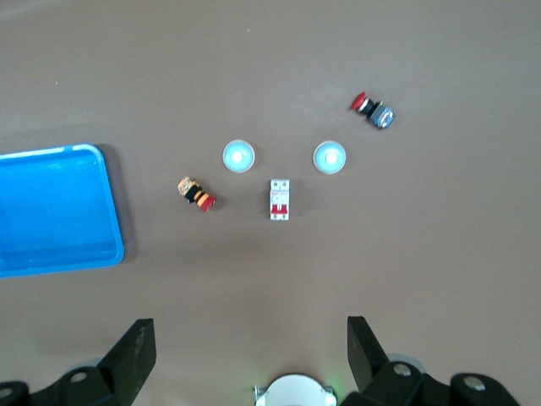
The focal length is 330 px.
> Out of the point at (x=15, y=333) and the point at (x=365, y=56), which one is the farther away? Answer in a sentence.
Of the point at (x=15, y=333) and the point at (x=365, y=56), the more remote from the camera is the point at (x=15, y=333).
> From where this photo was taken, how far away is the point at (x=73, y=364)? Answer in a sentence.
In camera coordinates, the point at (x=73, y=364) has a depth of 795 millimetres.
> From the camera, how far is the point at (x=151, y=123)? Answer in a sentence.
From the lens, the point at (x=151, y=123) is about 669 millimetres away.
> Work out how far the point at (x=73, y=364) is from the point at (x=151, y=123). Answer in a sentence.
The 3D distance between the point at (x=73, y=364) and the point at (x=151, y=123) comes to 619 millimetres.
